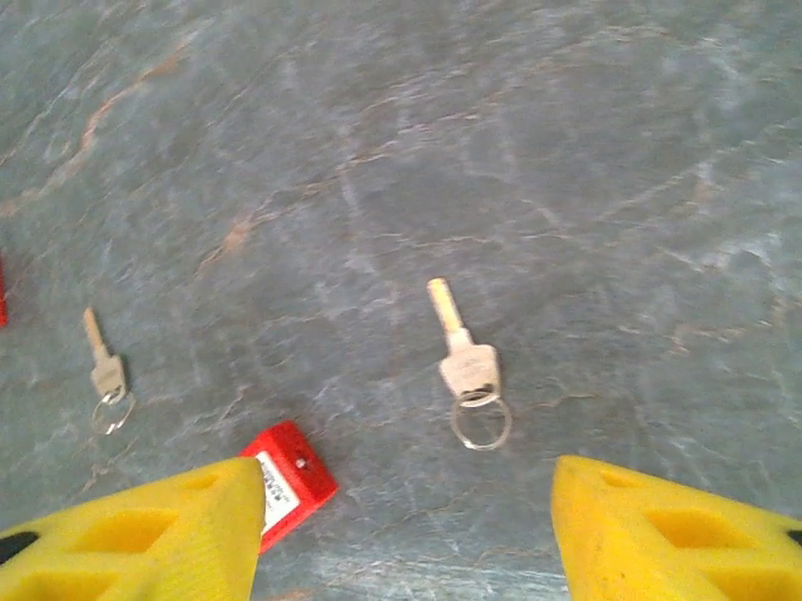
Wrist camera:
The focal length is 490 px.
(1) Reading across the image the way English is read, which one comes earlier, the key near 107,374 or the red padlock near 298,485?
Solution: the key
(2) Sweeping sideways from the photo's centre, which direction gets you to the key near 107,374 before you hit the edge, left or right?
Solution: left
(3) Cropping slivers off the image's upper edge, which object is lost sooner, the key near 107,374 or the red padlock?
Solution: the key
